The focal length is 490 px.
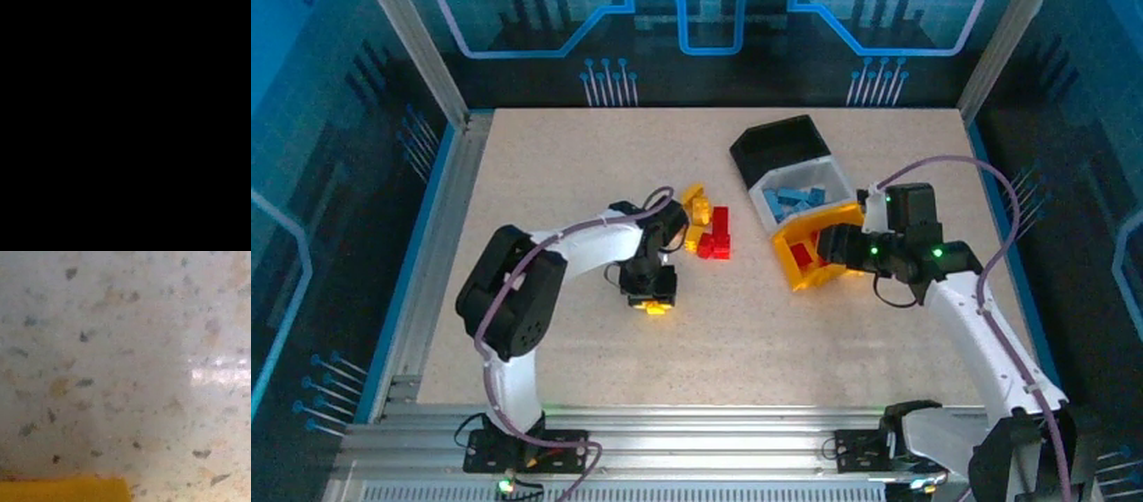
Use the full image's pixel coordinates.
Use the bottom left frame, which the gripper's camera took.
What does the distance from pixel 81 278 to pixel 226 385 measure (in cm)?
3.1

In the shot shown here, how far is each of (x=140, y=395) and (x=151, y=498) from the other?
2.4 cm

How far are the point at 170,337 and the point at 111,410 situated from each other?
0.01m

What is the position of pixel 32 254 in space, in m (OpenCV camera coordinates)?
(-0.013, -0.017, 0.065)

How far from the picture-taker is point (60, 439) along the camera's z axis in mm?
83

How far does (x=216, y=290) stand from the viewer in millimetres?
75

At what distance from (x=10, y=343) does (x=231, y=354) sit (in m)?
0.04

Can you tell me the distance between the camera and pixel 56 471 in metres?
0.09

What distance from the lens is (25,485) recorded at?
0.08 meters

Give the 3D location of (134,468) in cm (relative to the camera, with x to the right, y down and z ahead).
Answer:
(0.1, 1.6, 9.0)

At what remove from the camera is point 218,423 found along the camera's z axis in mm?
88

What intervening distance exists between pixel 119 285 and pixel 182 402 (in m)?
0.02

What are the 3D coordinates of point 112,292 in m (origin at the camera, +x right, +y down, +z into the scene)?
(-0.002, -0.012, 0.071)

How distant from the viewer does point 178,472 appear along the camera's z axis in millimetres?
92

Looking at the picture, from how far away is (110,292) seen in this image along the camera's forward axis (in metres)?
0.07

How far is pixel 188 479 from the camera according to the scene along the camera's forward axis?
94 mm

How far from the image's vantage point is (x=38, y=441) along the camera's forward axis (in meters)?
0.08
